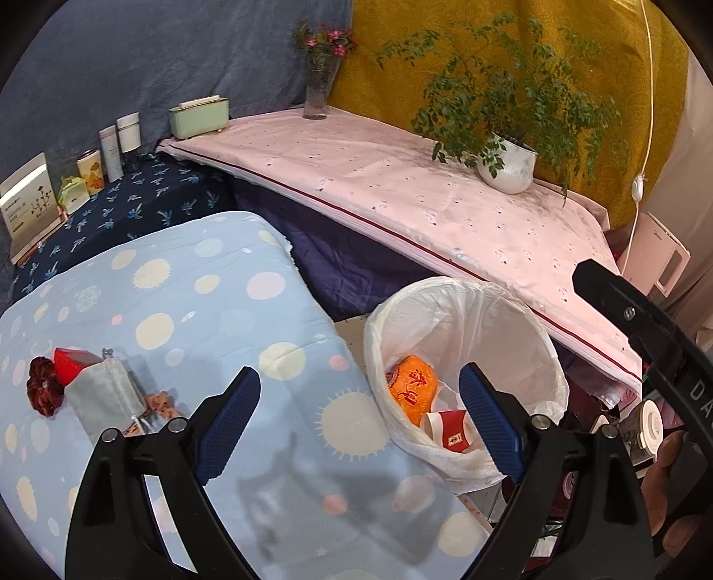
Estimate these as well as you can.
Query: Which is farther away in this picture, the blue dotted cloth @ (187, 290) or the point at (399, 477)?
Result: the blue dotted cloth @ (187, 290)
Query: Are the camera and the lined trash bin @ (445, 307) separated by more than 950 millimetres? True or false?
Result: false
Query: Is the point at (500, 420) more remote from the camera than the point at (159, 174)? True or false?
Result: false
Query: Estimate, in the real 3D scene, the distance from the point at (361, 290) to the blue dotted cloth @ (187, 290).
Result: approximately 504 millimetres
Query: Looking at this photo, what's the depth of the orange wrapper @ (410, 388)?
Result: approximately 404 millimetres
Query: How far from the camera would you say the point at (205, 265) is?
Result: approximately 334 millimetres
